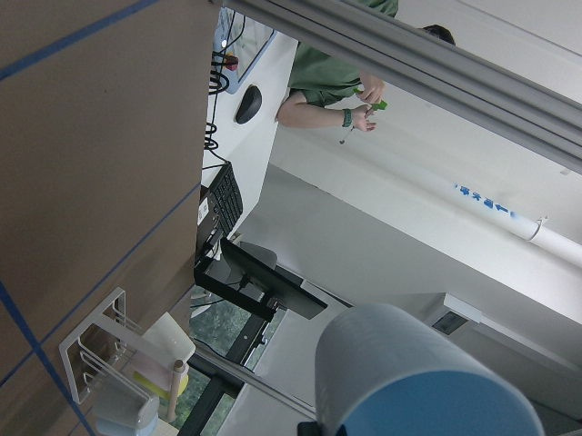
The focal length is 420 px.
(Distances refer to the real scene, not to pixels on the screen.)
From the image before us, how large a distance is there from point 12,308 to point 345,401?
45.9 centimetres

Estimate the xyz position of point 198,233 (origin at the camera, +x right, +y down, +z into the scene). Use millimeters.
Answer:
(-243, 35, 1106)

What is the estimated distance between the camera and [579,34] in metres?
1.99

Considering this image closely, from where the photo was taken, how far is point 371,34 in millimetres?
482

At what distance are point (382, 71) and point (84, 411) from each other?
2.819 ft

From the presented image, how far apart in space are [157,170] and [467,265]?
210.1cm

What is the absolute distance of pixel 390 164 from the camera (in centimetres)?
255.1

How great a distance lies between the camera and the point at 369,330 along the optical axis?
7.86 inches

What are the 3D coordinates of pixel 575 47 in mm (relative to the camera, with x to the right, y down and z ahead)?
(1373, -838, 2032)

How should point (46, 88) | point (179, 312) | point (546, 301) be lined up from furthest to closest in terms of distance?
point (546, 301) > point (179, 312) > point (46, 88)

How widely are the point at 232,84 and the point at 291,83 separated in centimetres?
58.5

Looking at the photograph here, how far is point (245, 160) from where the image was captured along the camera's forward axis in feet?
4.58

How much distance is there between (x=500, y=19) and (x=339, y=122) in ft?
4.04

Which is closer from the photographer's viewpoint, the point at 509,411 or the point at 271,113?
the point at 509,411

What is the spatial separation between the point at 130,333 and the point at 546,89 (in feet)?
2.16

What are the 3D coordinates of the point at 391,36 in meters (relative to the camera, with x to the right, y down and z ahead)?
(0.111, -0.204, 0.468)

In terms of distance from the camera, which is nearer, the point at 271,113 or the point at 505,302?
the point at 271,113

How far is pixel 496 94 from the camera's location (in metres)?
0.46

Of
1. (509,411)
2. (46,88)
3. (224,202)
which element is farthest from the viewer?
(224,202)

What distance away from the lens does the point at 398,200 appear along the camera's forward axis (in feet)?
8.30

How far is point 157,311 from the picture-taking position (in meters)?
0.99

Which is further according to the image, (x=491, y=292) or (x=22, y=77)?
(x=491, y=292)

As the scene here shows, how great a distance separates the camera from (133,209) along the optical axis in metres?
0.64
